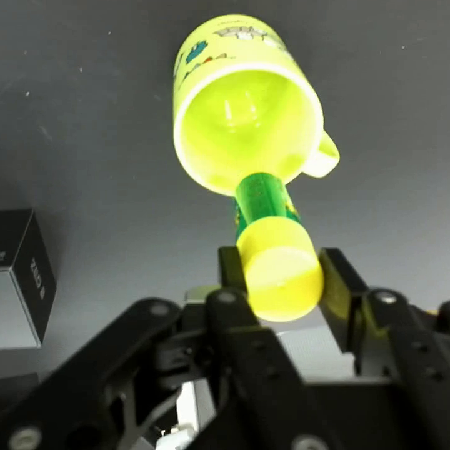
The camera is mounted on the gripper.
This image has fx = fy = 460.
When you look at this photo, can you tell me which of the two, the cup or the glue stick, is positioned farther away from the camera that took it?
The cup.
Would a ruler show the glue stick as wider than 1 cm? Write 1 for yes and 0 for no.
1
